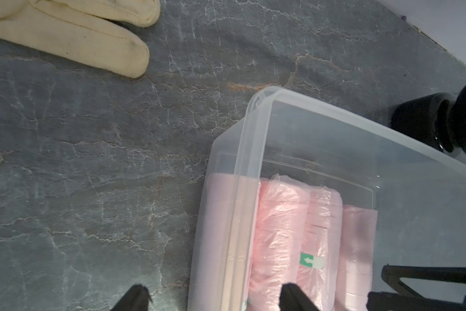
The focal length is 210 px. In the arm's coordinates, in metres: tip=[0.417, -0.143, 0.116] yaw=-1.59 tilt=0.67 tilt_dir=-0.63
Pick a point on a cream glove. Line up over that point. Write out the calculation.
Cream glove: at (61, 23)
Spot straight below the gripper: (162, 244)
Error right in the picture ≈ -0.077 m
Error up in the picture ≈ 0.156 m
Picture right, in the arm's axes = (cos(yaw), sin(yaw)) = (cos(-1.59), sin(-1.59)) = (-0.019, -1.000)
Picture up, in the arm's axes = (-sin(yaw), cos(yaw)) = (1.000, -0.019)
Move = error right * picture right + error up * picture up = -0.077 * (-0.019, -1.000) + 0.156 * (1.000, -0.019) = (0.157, 0.074) m
Goal = tip + move = (0.417, -0.143) + (0.157, 0.074) = (0.574, -0.069) m
Distance to move = sqrt(0.157^2 + 0.074^2) = 0.174 m
Already lined up (within 0.02 m)? 0.174 >= 0.02, so no
